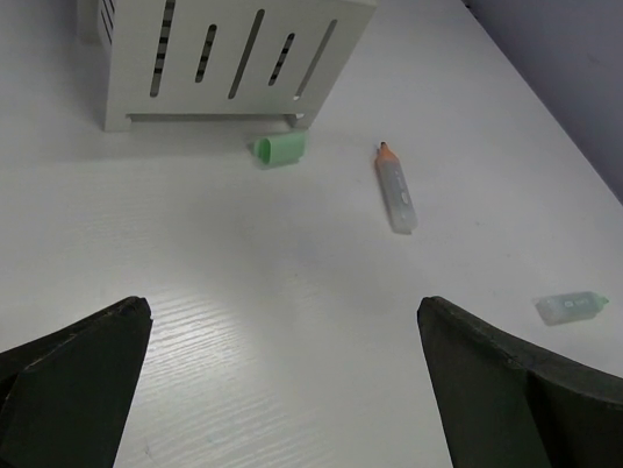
The spot at pixel (505, 218) farther than the spot at pixel (100, 430) by?
=> About 38.6 cm
How far is the spot at pixel (62, 309) from me, looking through this camera?
=> About 25.9 cm
The spot at pixel (258, 335) is how far from the camera?
=> About 30.1 cm
Compared with the spot at pixel (484, 36), is the spot at pixel (571, 274) farther from the camera? Write 1 for yes and 0 for no.
=> 0
If I drew a straight line from the spot at pixel (217, 221) to the spot at pixel (505, 218), how long would it be?
=> About 32.2 cm
